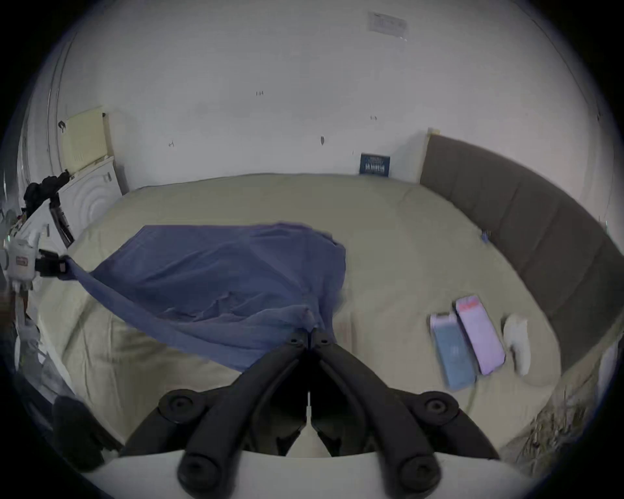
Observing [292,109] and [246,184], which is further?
[292,109]

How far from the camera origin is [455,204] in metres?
0.57

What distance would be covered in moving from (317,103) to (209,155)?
2.293 feet

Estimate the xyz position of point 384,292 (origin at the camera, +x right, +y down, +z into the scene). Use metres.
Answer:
(0.123, 0.073, 0.294)

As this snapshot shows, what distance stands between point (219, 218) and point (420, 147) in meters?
1.14

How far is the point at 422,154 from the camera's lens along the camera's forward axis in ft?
2.99

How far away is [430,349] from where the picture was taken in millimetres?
211

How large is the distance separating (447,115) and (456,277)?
1.10 meters

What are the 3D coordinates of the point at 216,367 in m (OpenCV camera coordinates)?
(-0.110, 0.136, 0.167)

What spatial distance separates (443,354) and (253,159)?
3.807 ft

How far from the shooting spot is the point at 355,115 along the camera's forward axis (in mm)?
809

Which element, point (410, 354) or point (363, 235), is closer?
point (410, 354)

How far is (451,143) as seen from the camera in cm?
55.8

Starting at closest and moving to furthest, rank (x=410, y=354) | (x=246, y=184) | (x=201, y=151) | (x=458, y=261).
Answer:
(x=410, y=354) → (x=458, y=261) → (x=246, y=184) → (x=201, y=151)

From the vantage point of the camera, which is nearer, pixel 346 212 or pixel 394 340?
pixel 394 340

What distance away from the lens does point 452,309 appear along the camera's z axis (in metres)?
0.25

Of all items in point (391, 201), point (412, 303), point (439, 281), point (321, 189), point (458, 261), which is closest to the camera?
point (412, 303)

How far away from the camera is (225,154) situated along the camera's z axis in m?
0.93

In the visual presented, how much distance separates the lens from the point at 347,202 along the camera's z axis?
548mm

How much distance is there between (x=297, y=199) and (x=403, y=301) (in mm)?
432

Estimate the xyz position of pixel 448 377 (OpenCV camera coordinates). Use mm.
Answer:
(192, 180, 172)

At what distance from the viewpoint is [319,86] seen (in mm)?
710

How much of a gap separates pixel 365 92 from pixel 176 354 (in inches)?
47.31
